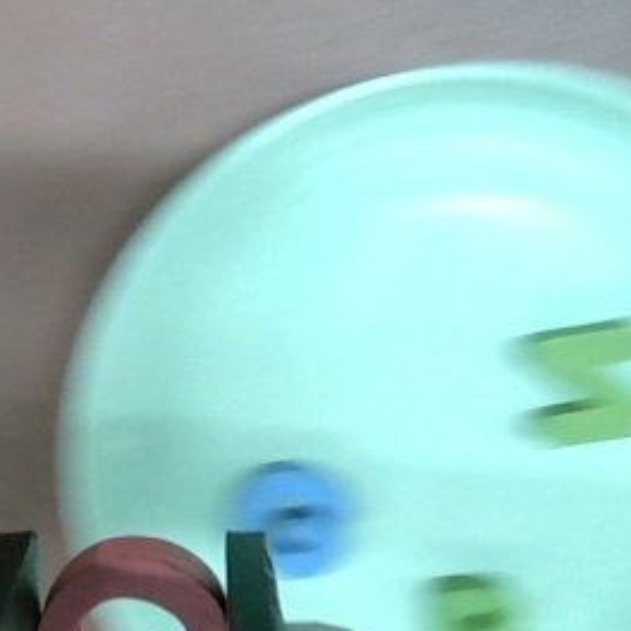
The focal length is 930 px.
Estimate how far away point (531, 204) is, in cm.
23.9
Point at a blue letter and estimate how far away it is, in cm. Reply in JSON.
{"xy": [295, 517], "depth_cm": 24.9}
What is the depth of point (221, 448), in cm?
25.2
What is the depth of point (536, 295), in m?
0.242
